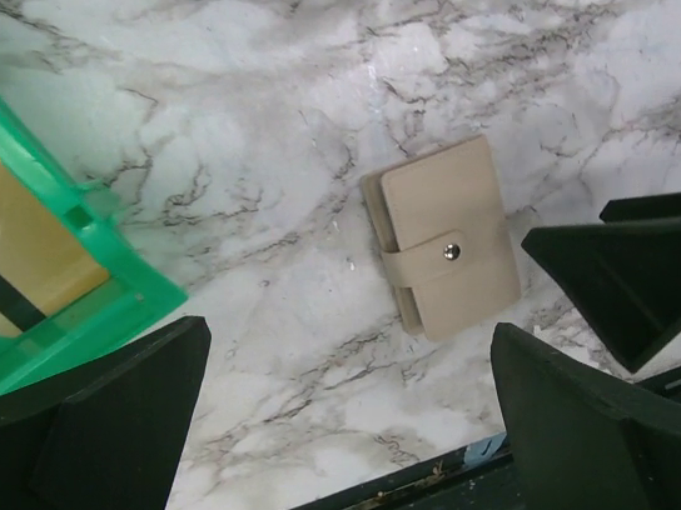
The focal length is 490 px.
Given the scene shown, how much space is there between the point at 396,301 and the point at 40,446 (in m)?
0.24

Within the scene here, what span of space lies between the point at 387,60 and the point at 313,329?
15.6cm

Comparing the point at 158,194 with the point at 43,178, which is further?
the point at 158,194

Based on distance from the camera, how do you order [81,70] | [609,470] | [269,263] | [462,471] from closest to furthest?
1. [609,470]
2. [81,70]
3. [269,263]
4. [462,471]

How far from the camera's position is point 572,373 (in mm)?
97

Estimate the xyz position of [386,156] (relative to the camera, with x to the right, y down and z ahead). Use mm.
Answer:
(26, -55, 279)

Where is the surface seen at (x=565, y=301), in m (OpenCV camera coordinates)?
(0.159, 0.033, 0.338)

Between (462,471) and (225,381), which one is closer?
(225,381)

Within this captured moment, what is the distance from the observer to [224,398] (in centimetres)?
28.0

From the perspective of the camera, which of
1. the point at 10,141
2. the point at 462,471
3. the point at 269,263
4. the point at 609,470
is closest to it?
the point at 609,470

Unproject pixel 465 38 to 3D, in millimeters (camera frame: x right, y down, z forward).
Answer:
(71, -123, 278)

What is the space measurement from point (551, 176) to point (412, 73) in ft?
0.38

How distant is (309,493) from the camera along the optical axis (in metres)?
0.31

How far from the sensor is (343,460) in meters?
0.31

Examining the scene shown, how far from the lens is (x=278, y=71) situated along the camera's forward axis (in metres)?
0.25

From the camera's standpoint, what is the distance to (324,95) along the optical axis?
0.26 m

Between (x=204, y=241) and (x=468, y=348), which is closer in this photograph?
(x=204, y=241)

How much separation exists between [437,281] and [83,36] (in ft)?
0.70

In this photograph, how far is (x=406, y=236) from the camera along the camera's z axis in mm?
271

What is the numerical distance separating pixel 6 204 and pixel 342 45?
174mm

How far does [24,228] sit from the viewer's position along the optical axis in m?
0.22

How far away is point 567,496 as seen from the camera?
88 millimetres

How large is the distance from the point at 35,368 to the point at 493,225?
0.24m
